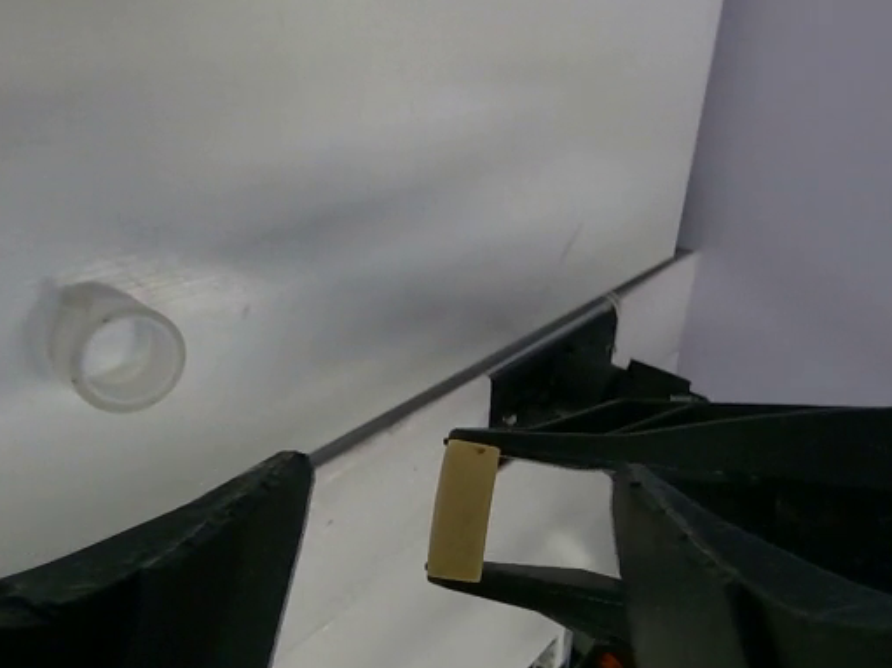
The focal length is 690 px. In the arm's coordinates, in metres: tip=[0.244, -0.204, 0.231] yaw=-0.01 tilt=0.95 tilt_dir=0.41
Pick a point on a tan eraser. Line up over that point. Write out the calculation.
Tan eraser: pixel (461, 508)
Spot straight below the gripper: (26, 252)
Gap right in the image ≈ 0.006 m
Gap up in the image ≈ -0.017 m
Image right, in the arm's axes = (cos(yaw), sin(yaw)) = (cos(-0.01), sin(-0.01)) = (1.000, -0.010)
Image up, in the arm's axes = (-sin(yaw), cos(yaw)) = (0.010, 1.000)
Move = gap right · image right + gap up · image up = 0.006 · (1.000, -0.010) + (-0.017) · (0.010, 1.000) = (0.006, -0.017) m
Goal = tip + move = (0.244, -0.204) + (0.006, -0.017) = (0.250, -0.221) m
Distance to move = √(0.006² + (-0.017)²) = 0.018 m
Lined up already (within 0.02 m)? 0.018 < 0.02, so yes
